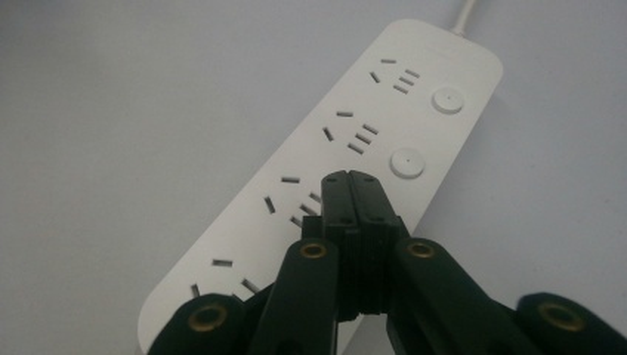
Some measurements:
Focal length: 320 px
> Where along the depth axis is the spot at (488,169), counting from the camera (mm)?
172mm
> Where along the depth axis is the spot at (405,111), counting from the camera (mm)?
150mm
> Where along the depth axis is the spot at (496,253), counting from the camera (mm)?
152mm
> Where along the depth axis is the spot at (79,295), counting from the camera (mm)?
143mm
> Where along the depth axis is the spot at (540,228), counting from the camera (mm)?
157mm
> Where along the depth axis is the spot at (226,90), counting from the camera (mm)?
197mm
